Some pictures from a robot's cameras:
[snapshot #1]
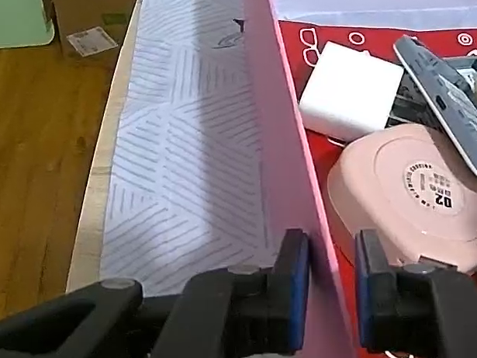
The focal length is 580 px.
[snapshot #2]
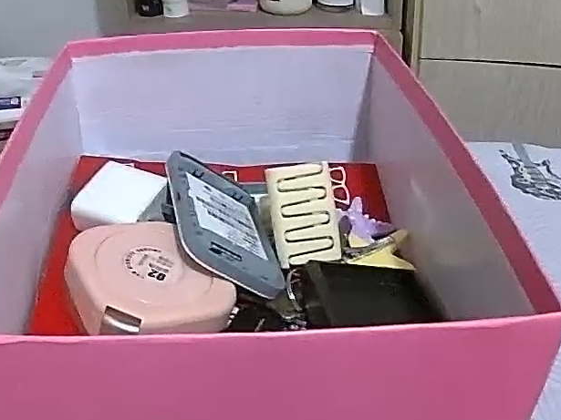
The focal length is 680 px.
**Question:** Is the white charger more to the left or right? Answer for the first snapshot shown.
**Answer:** right

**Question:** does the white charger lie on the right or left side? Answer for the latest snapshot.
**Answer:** left

